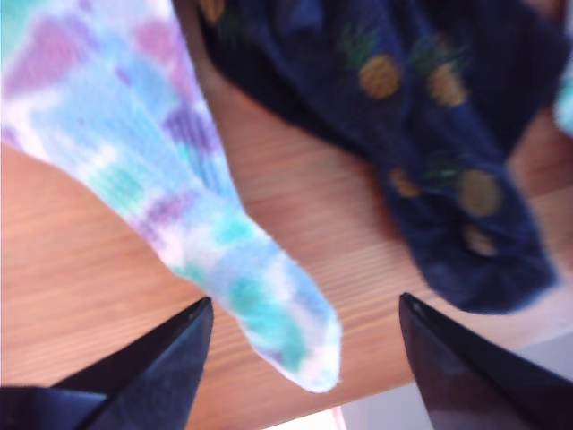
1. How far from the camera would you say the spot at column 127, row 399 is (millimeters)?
It's about 80 millimeters away.
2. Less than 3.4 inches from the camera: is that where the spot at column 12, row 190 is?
No
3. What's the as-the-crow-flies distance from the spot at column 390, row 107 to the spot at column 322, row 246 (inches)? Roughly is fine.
The distance is about 3 inches.
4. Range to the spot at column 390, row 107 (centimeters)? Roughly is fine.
It's 14 centimeters away.
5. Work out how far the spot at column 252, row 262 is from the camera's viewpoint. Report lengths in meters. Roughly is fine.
Around 0.12 meters.
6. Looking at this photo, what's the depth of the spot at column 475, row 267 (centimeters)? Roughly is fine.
16 centimeters, roughly.
